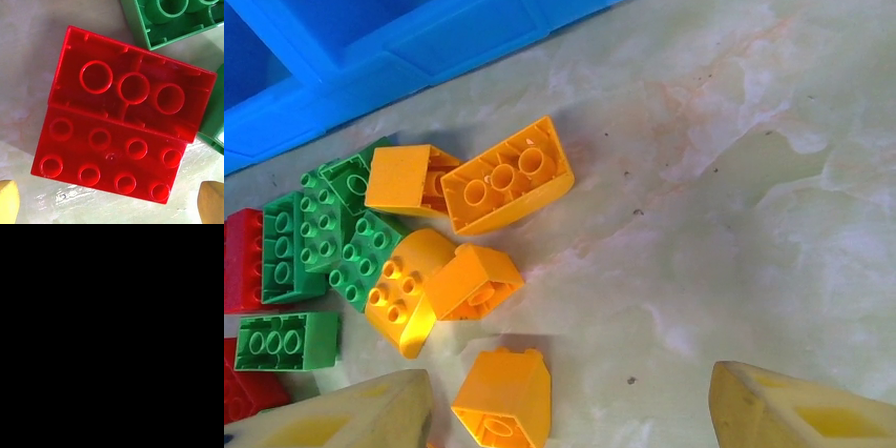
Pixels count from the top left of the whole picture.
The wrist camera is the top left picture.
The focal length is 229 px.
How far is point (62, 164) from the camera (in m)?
0.095
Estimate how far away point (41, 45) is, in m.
0.108
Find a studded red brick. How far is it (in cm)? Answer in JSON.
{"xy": [105, 162], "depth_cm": 9.9}
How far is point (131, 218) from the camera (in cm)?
12.6
